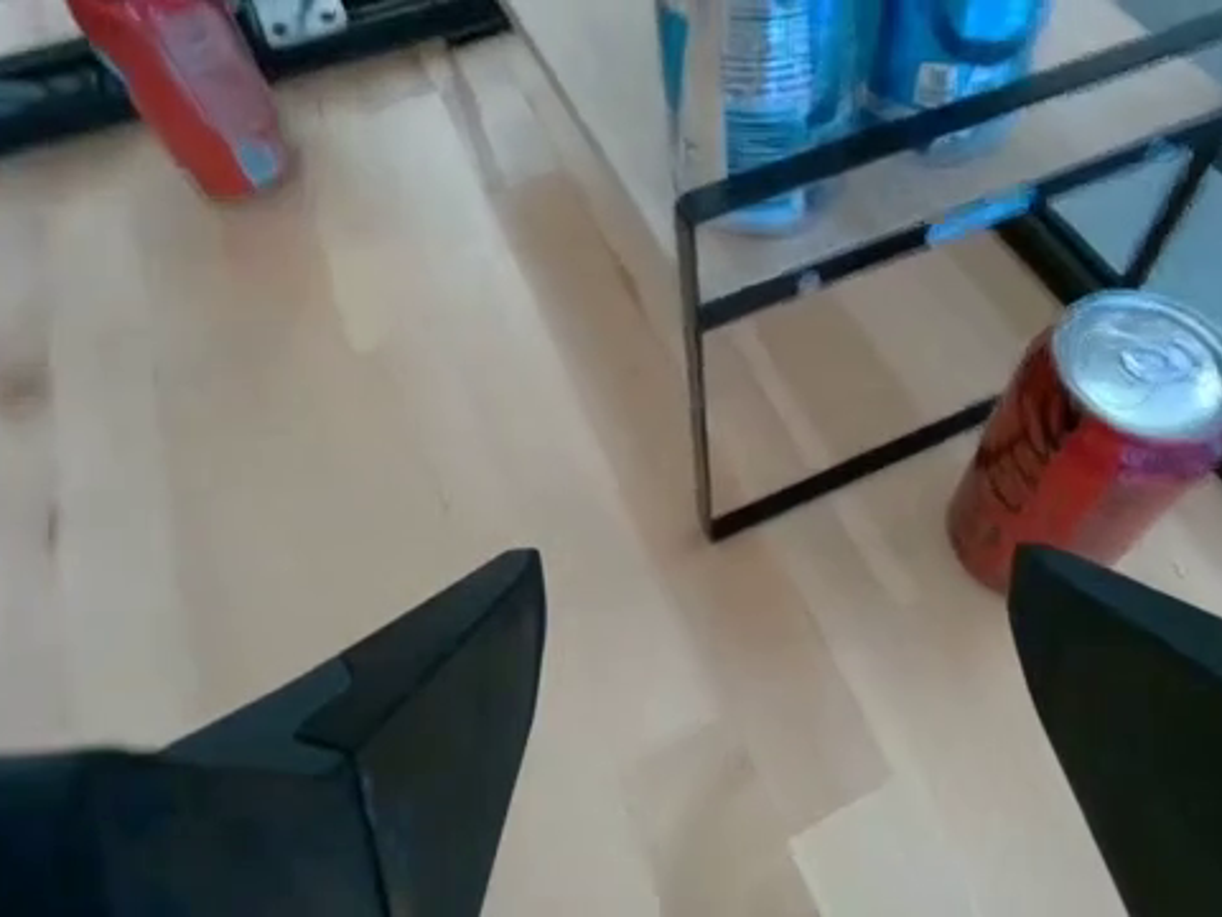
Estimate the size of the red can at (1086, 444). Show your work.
Actual size ≈ 12.9 cm
Edges: (964, 567), (1209, 322)
Apparent size = √((1209 − 964)² + (567 − 322)²) = 346 px
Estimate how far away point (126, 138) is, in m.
0.510
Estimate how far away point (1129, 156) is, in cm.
26.7
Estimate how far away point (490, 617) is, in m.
0.083
